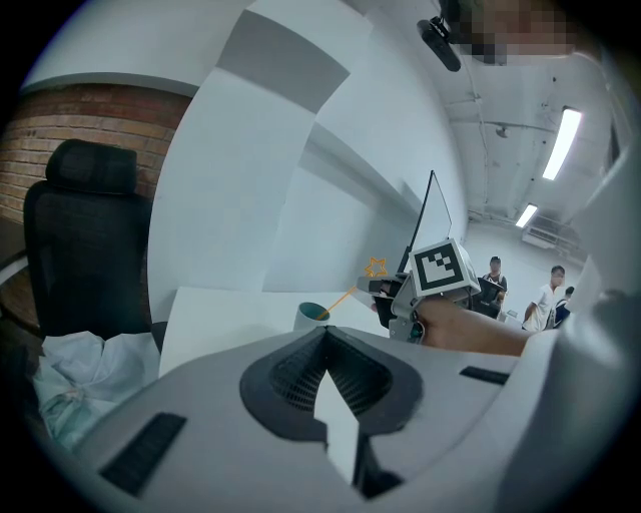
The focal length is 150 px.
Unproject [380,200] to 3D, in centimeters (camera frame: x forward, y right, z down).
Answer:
(106.3, 43.8, -40.3)

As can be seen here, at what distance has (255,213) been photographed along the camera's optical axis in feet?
1.54

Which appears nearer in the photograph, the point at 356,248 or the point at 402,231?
the point at 356,248

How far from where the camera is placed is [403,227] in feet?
4.48

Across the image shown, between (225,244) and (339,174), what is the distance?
69.2 cm

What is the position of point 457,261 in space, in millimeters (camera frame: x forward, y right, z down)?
(141, 157, 8)

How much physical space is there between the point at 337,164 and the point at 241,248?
0.67m

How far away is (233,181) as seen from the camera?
401 mm

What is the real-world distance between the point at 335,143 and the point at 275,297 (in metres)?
0.73

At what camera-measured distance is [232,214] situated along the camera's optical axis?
1.413 ft

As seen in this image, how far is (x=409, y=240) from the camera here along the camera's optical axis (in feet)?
5.02

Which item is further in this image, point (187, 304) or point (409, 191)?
point (409, 191)

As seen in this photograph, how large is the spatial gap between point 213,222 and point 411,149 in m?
1.30

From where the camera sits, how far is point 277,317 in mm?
449

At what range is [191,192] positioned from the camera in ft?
1.12

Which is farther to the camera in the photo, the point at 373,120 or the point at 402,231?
the point at 402,231

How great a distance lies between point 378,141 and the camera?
69.9 cm
